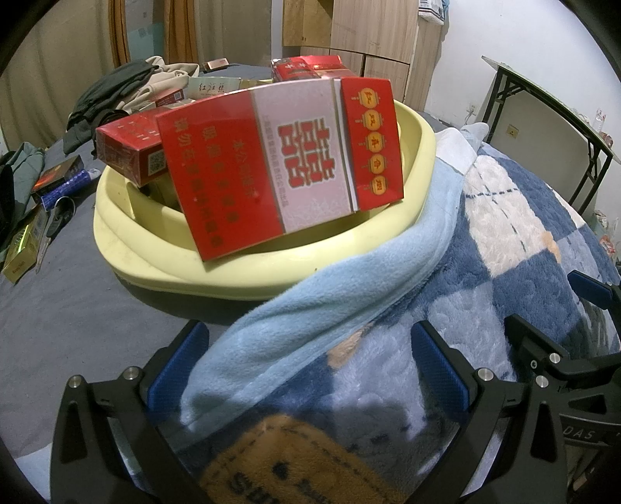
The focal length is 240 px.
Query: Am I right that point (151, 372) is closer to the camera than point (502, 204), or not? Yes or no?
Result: yes
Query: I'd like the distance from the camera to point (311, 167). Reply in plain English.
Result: Somewhere near 8 centimeters.
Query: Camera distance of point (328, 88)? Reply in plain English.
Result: 7 centimeters, roughly.
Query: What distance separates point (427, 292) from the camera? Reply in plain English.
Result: 11 centimeters, roughly.
